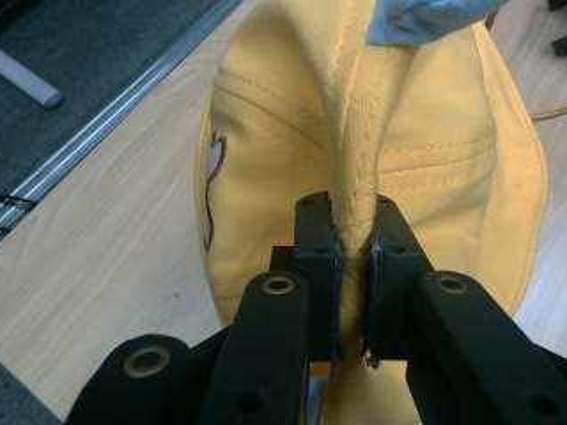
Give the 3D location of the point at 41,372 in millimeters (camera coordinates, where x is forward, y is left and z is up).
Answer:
(374, 227, -151)

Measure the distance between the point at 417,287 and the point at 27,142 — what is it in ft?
5.071

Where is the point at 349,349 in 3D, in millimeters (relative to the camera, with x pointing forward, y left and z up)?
(93, -16, -34)

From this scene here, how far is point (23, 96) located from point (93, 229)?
1288mm

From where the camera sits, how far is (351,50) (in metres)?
0.087

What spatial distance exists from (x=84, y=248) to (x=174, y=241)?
0.323 ft

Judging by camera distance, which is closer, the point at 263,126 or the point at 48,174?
the point at 263,126

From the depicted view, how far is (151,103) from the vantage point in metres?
0.496

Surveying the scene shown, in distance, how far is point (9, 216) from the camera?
121.1cm

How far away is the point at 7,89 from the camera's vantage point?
4.711 feet

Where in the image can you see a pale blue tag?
(426,18)

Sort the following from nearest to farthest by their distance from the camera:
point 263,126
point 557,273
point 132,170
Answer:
point 263,126 < point 557,273 < point 132,170

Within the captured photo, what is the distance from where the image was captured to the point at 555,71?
0.446 metres

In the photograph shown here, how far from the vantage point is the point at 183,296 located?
0.388 metres

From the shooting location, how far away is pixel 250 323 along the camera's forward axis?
6.5cm

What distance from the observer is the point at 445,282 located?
75 millimetres

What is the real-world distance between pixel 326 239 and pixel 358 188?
1.4 centimetres

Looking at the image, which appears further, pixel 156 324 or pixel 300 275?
pixel 156 324
